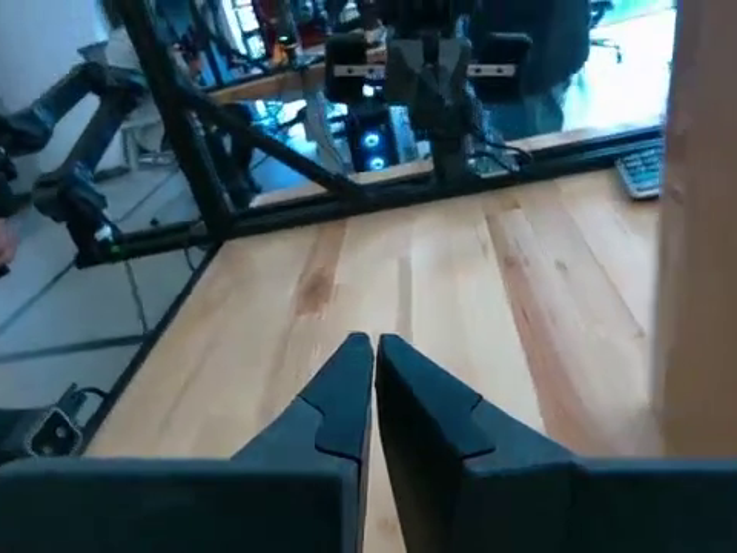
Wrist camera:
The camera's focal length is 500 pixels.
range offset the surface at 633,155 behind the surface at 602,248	10.9 centimeters
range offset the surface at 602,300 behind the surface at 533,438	36.2 centimeters
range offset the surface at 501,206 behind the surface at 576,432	27.1 centimeters
